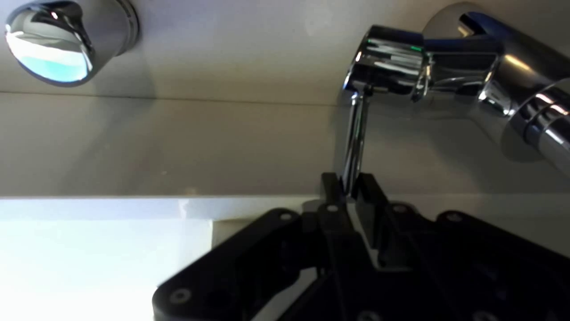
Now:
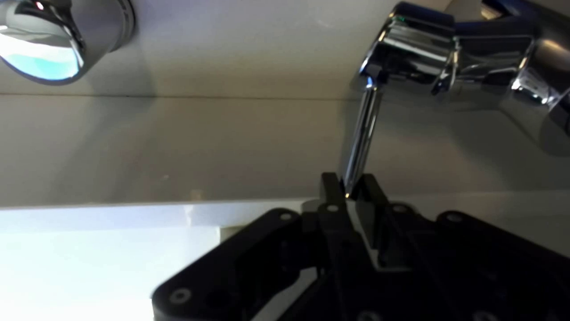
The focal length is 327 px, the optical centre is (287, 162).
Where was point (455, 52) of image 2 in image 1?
[428, 67]
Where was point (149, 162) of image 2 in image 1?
[149, 159]
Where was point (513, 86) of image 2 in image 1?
[480, 97]
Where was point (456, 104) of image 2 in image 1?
[430, 113]
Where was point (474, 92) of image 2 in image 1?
[445, 102]
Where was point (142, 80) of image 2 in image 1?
[143, 82]
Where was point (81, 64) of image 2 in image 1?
[90, 68]
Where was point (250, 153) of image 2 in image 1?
[242, 153]
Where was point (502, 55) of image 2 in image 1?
[470, 69]
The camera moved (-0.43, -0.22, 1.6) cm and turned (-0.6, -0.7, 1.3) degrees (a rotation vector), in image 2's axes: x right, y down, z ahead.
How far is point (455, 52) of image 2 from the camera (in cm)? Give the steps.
In image 1: (428, 67)
Lens distortion: small
With the camera's turn undone = (428, 67) rotated by (0.6, 0.7, -1.3) degrees = (431, 60)
Shift in x = 431 - 455 = -24 px
Pixels from centre = 431 - 287 = 144 px
Depth = (focal length * move right - pixels from centre * move ahead) / shift = (327 * (-0.43) - 144 * 1.6) / (-24) = (-140.61 - 230.4) / (-24) = -371.01 / (-24) = 15.5 cm
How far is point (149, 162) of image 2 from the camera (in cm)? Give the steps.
In image 1: (149, 159)
Lens distortion: small
With the camera's turn undone = (149, 159) rotated by (0.6, 0.7, -1.3) degrees = (154, 159)
Shift in x = 154 - 149 = 5 px, too small to triangulate
Depth by eye ~ 18.3 cm
